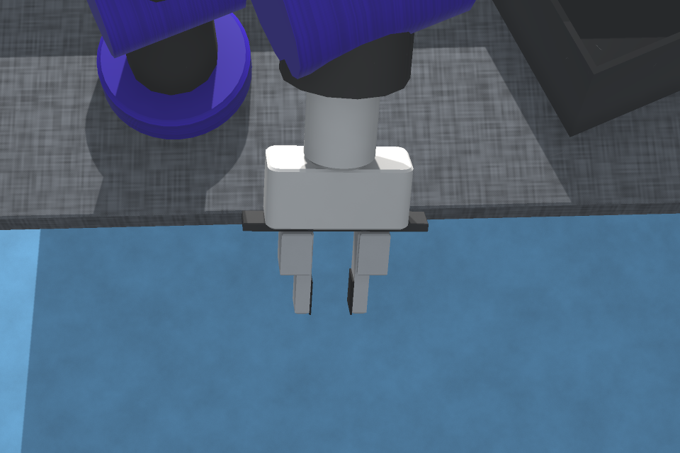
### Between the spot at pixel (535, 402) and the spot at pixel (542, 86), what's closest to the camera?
spot at pixel (542, 86)

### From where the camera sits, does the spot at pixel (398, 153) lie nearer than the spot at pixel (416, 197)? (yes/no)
Yes.

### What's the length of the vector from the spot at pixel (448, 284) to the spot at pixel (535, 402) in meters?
0.19

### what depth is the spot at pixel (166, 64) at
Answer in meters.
1.17

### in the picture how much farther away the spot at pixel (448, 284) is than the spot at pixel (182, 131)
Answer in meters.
0.68

